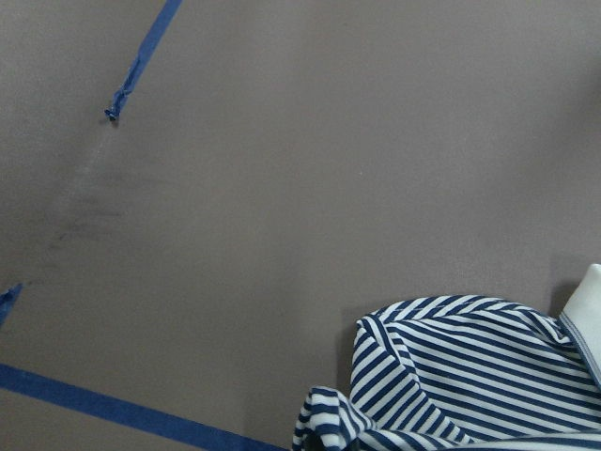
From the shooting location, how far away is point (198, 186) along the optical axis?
0.26 m

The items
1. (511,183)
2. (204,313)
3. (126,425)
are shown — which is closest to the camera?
(126,425)

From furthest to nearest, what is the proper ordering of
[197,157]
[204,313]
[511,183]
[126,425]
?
1. [511,183]
2. [197,157]
3. [204,313]
4. [126,425]

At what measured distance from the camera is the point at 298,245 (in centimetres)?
25.0

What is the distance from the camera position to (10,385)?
20.3 cm

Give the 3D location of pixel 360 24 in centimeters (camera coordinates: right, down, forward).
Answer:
(4.4, -15.1, 32.5)

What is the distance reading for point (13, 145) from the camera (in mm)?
251

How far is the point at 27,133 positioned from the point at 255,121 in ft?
0.44

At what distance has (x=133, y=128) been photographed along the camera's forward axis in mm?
266

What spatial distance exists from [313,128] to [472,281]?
5.36 inches

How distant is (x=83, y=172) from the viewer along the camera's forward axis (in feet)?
0.82

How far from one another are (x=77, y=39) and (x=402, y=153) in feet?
0.74

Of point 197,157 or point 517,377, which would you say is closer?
point 517,377

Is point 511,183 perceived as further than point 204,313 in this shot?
Yes

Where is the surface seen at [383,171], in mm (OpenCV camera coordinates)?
(52, -36, 277)

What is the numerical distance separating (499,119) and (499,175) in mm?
46

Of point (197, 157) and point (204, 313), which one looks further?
point (197, 157)

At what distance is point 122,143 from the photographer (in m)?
0.26

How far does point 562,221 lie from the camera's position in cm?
28.0

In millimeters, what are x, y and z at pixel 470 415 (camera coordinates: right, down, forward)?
(86, 95, 221)

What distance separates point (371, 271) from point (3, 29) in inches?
11.10

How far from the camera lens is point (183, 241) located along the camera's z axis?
24.2cm

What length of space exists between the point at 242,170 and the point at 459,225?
0.14 m
